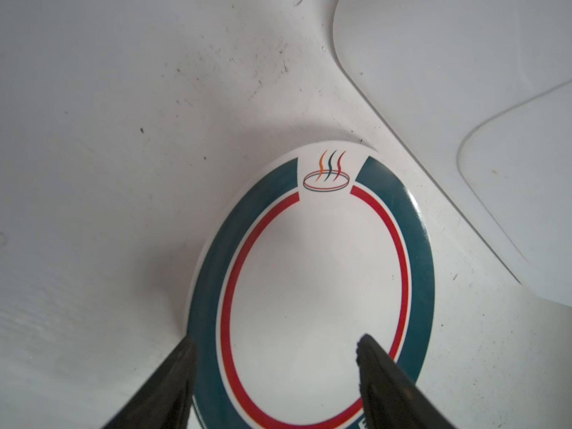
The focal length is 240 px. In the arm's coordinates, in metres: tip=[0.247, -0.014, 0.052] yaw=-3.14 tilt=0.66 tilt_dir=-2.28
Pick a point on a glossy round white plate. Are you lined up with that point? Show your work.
Glossy round white plate: at (313, 297)
Where the gripper would land if lowered straight down: (240, 313)
Error right in the picture ≈ 0.046 m
Error up in the picture ≈ 0.002 m
Picture right, in the arm's axes = (cos(yaw), sin(yaw)) = (cos(-3.14), sin(-3.14)) = (-1.000, -0.002)
Picture up, in the arm's axes = (-sin(yaw), cos(yaw)) = (0.002, -1.000)
Move = error right · picture right + error up · picture up = 0.046 · (-1.000, -0.002) + 0.002 · (0.002, -1.000) = (-0.046, -0.002) m
Goal = tip + move = (0.247, -0.014) + (-0.046, -0.002) = (0.201, -0.016) m
Length of the move = √((-0.046)² + (-0.002)²) = 0.046 m
Lined up (within 0.02 m)? 0.046 ≥ 0.02, so no
